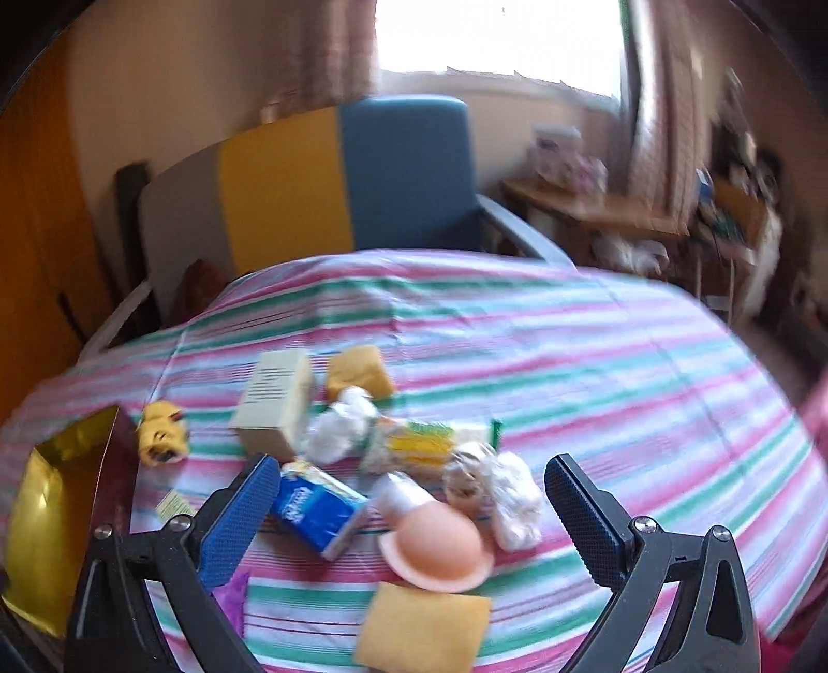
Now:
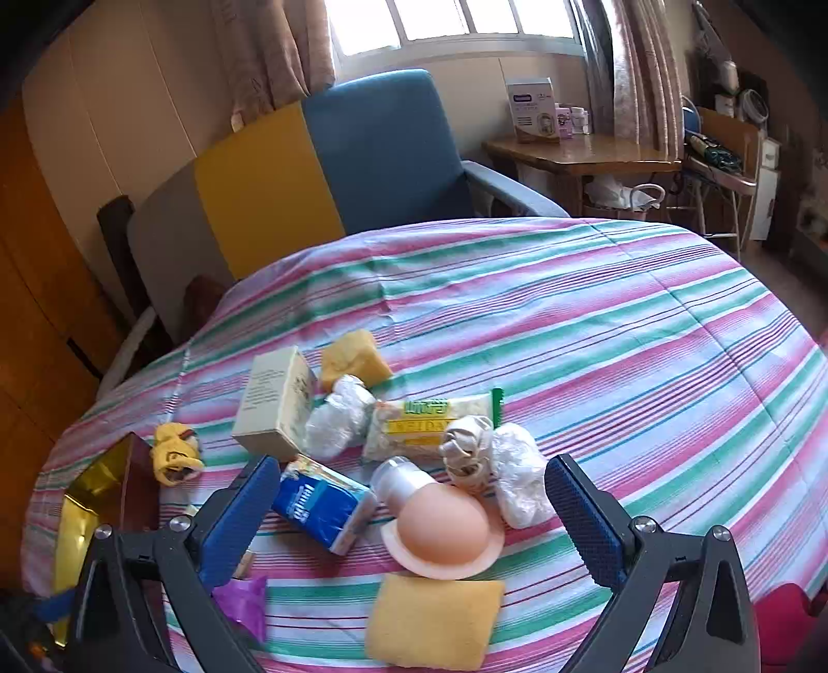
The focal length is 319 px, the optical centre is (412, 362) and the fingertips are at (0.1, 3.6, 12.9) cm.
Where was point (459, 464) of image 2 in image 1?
[460, 485]
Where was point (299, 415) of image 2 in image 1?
[300, 418]
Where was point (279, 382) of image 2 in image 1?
[284, 381]
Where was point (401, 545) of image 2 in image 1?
[399, 555]
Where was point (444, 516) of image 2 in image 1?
[442, 532]
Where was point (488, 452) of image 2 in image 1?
[488, 477]
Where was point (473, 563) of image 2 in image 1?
[465, 579]
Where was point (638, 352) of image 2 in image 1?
[627, 406]
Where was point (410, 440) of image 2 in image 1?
[412, 458]
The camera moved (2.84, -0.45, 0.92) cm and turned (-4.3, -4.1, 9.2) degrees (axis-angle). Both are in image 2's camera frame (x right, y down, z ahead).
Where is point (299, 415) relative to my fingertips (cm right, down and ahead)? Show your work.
Same point in image 1: (300, 418)
Lens distortion: small
Without the rotation = (300, 418) rotated by (4.3, 4.1, -9.2) degrees = (334, 408)
Parallax in x = 334 - 299 = 35 px
Pixels from centre = 334 - 412 = -78 px
Depth = (focal length * move right - pixels from centre * move ahead) / parallax = (319 * 2.84 - (-78) * 0.92) / 35 = (905.96 - (-71.76)) / 35 = 977.72 / 35 = 27.9 cm
Right of the camera ≈ -10.4 cm
Down from the camera ≈ 4.9 cm
From the fingertips = (right, down, depth) - fingertips = (-10.4, 4.9, 27.9) - (0.1, 3.6, 12.9) = (-10.5, 1.3, 15.0) cm
Between the fingers? no
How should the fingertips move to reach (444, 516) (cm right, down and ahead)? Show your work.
Same point in image 1: (442, 532)
Lens distortion: too large to triangulate
Depth ≈ 17.1 cm
Right of the camera ≈ 1.9 cm
Down from the camera ≈ 9.1 cm
From the fingertips = (right, down, depth) - fingertips = (1.9, 9.1, 17.1) - (0.1, 3.6, 12.9) = (1.8, 5.5, 4.2) cm
Between the fingers? no
